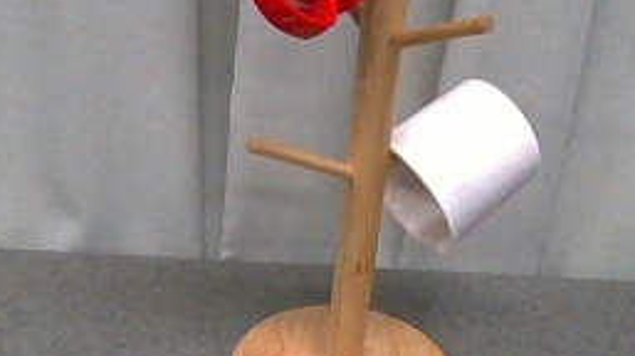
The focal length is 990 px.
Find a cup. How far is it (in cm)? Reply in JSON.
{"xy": [465, 152], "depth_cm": 49.5}
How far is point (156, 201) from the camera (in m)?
0.666
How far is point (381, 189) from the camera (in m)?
0.500
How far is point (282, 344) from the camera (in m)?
0.587
